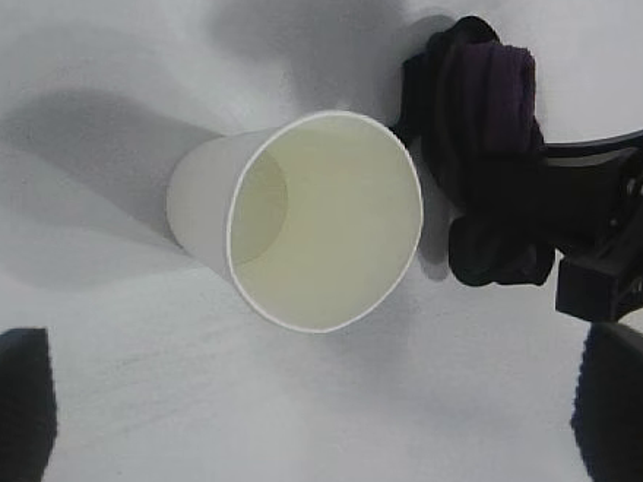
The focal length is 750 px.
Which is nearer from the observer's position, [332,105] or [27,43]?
[27,43]

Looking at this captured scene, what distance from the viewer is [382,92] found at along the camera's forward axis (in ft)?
1.10

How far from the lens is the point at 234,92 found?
29.5 cm

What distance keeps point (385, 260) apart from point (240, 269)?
0.08 meters

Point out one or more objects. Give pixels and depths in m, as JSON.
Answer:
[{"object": "white paper cup", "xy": [322, 222], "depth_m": 0.290}]

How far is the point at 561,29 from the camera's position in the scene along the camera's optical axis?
390mm

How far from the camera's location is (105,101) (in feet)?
0.88

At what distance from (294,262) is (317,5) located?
110mm

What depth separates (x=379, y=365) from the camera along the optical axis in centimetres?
34.9

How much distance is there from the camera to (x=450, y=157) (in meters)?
0.32

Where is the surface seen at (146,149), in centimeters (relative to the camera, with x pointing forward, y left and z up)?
(27.9, 6.5, 3.4)

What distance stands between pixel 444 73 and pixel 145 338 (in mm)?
164

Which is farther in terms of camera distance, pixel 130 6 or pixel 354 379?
pixel 354 379

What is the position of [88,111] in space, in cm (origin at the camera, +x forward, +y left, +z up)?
(26.5, 8.2, 4.6)

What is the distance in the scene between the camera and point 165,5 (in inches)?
10.89

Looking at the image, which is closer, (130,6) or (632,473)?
(632,473)

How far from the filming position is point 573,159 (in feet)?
0.95

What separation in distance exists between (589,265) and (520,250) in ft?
0.18
